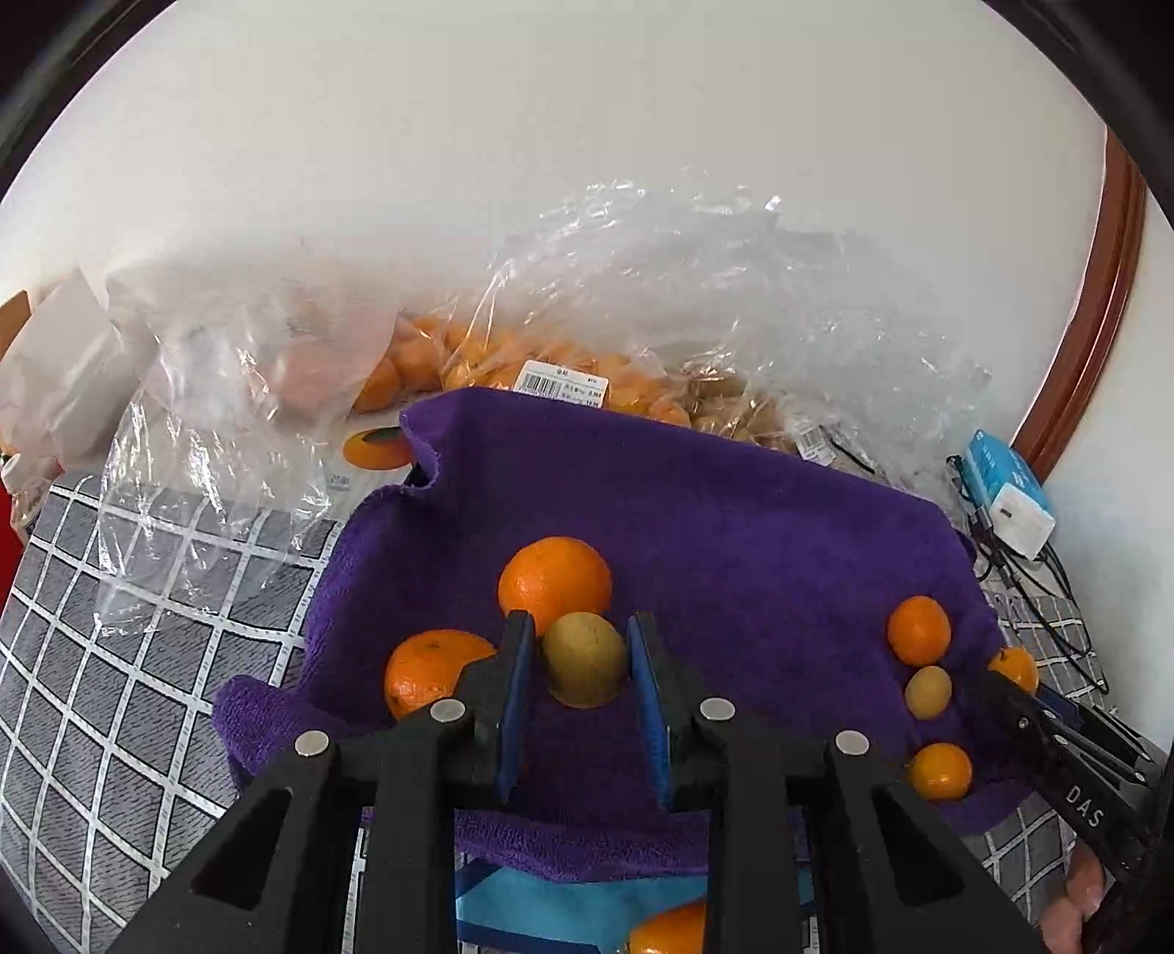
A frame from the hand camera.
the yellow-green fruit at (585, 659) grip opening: 0.020 metres
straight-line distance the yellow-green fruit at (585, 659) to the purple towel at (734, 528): 0.163 metres
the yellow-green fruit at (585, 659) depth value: 0.102 metres
